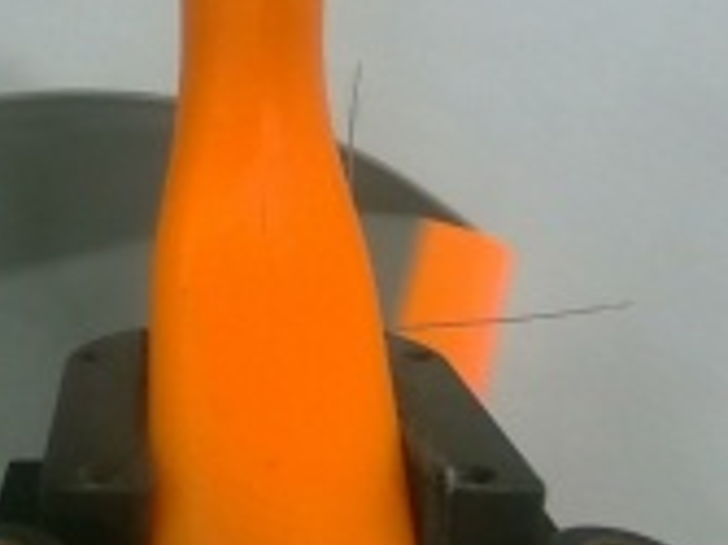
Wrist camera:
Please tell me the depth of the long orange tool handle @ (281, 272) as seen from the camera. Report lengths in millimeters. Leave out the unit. 95
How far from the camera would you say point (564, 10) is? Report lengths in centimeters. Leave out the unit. 22.9
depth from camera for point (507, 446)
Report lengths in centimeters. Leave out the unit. 8.5
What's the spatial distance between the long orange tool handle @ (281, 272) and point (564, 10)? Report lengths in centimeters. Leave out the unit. 15.4
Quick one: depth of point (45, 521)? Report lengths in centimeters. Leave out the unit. 7.2
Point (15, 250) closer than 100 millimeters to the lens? no
